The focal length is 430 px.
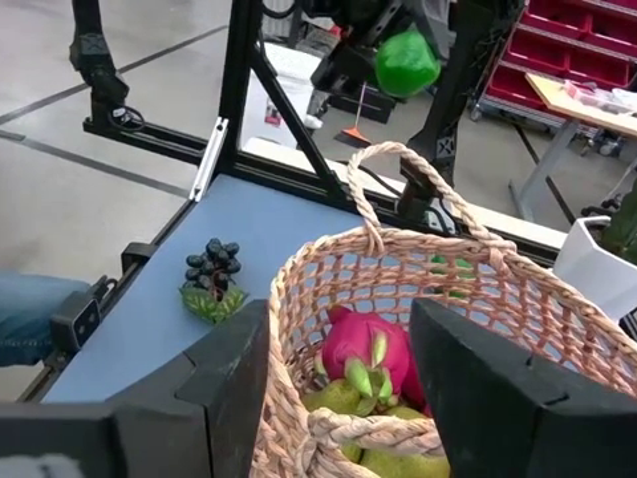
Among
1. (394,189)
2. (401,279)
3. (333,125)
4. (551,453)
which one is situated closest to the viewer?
(551,453)

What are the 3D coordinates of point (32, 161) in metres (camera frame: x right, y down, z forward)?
(-1.378, -0.374, 1.988)

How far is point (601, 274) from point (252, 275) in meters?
0.50

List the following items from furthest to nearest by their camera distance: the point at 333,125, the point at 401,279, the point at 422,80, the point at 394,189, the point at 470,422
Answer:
the point at 333,125 > the point at 394,189 > the point at 401,279 > the point at 422,80 > the point at 470,422

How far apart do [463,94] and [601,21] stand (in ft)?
12.45

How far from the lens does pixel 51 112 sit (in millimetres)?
2374

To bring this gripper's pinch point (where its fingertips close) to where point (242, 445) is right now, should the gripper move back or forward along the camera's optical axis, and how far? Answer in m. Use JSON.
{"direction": "back", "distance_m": 0.033}

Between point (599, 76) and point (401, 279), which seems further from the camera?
point (599, 76)

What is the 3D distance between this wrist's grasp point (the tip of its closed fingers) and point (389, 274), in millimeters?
341

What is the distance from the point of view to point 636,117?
2.37 meters

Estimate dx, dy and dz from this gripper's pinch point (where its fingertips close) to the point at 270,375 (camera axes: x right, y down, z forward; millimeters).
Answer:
(-35, 65, 156)

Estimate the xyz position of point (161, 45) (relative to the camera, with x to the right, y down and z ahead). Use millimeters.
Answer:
(-1316, -1613, 3513)

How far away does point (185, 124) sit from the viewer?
8.469 ft

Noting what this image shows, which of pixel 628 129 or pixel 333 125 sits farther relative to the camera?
pixel 333 125

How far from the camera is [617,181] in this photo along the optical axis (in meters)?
3.55

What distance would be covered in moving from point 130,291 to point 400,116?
344.4 centimetres

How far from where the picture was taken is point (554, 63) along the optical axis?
3587 mm

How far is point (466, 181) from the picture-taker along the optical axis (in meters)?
2.99

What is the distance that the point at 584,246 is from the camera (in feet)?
2.11

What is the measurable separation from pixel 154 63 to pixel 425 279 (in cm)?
337.9

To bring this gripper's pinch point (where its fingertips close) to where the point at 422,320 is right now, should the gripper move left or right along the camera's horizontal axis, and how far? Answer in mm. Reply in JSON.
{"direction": "right", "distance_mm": 19}

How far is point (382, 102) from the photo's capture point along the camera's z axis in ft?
11.16

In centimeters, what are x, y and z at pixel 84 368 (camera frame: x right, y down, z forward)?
(-23.9, 13.2, 42.3)

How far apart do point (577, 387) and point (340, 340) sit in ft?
1.15

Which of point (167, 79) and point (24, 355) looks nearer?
point (24, 355)

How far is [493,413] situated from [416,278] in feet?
1.24

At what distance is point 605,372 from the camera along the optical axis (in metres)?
0.34
